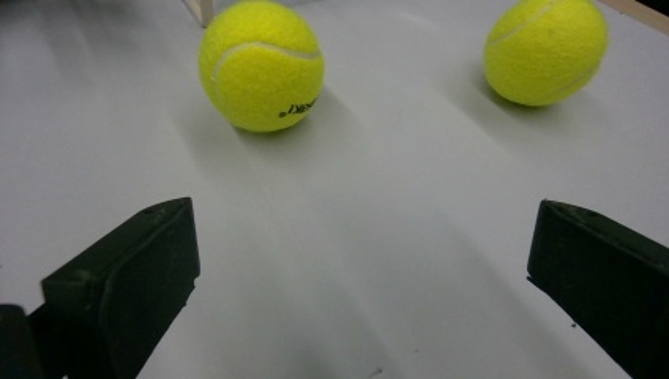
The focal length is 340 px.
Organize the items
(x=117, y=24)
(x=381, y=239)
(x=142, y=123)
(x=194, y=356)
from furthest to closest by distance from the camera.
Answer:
(x=117, y=24) → (x=142, y=123) → (x=381, y=239) → (x=194, y=356)

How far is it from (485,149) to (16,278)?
245 millimetres

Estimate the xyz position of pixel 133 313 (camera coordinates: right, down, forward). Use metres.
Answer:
(-0.036, 0.022, 0.061)

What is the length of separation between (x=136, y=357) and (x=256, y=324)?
0.278 feet

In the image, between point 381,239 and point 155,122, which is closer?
point 381,239

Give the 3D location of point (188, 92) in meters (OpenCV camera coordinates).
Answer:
(-0.094, -0.062, 0.221)

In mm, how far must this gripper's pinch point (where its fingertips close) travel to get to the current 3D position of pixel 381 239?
62

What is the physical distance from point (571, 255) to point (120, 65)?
0.27 meters

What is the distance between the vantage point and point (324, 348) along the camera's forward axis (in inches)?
5.50

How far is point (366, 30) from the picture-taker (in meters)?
0.28

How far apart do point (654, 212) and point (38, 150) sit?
1.118 feet

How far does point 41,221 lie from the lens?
163 mm

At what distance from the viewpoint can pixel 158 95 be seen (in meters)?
0.22

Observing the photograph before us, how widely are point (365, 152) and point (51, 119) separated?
0.608ft

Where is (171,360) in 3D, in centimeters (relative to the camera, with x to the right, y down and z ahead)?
(-6.4, 6.7, 13.4)

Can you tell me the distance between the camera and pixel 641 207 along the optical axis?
0.19 m

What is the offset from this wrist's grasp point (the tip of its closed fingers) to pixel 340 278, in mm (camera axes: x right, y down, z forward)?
(-6, 34, 45)

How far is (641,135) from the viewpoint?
225 mm

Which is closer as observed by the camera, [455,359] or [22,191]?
[455,359]

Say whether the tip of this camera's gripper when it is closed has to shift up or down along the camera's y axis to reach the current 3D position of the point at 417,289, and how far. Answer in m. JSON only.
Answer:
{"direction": "down", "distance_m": 0.039}

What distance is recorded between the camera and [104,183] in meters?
0.18

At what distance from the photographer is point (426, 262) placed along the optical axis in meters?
0.16

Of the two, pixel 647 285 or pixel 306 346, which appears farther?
pixel 306 346

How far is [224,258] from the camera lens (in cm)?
15.9

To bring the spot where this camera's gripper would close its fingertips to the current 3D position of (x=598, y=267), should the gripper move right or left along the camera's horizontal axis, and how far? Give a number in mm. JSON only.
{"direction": "right", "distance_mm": 47}

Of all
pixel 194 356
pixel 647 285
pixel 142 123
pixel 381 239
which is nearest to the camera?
pixel 647 285
